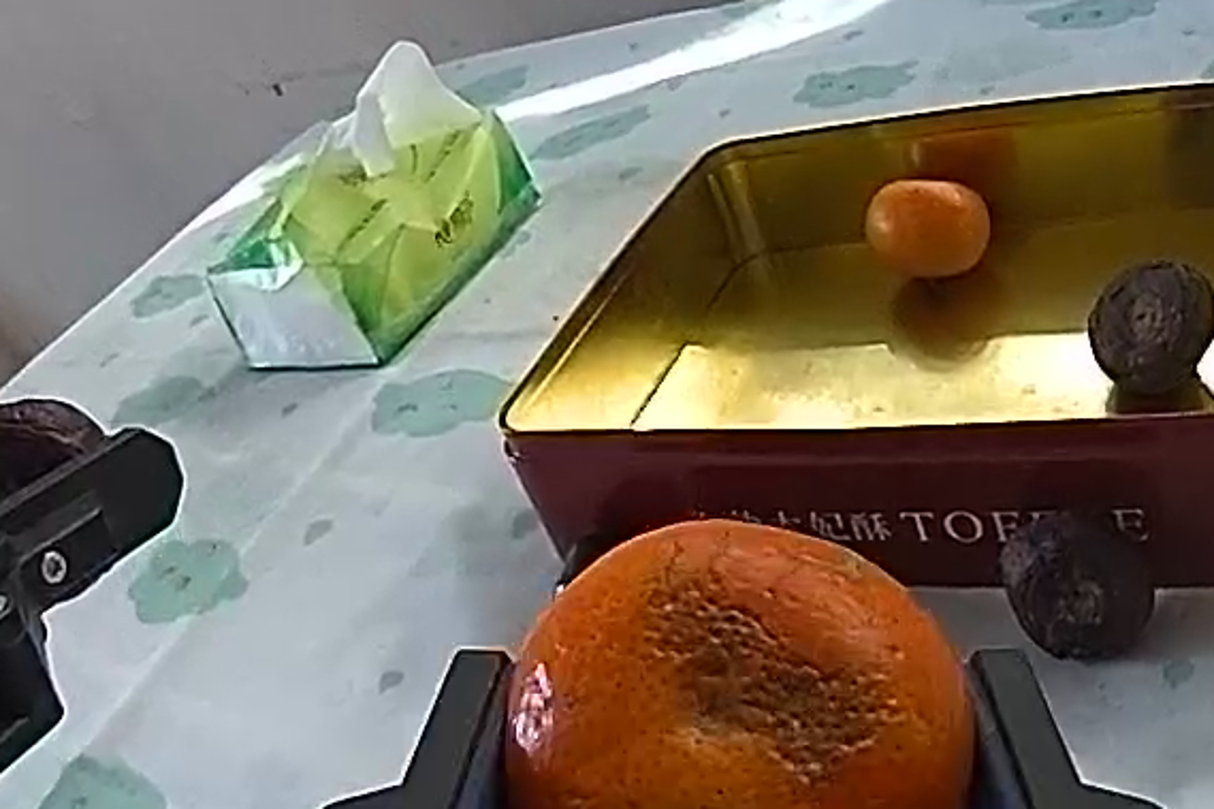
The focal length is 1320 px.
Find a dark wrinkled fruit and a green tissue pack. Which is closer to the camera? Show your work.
Dark wrinkled fruit: pixel (1080, 592), depth ≈ 28.5 cm
Green tissue pack: pixel (417, 186), depth ≈ 56.8 cm
Compare the depths: 28.5 < 56.8
Closer to the camera: dark wrinkled fruit
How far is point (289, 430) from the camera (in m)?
0.523
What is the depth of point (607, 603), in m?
0.108
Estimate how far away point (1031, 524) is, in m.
0.296
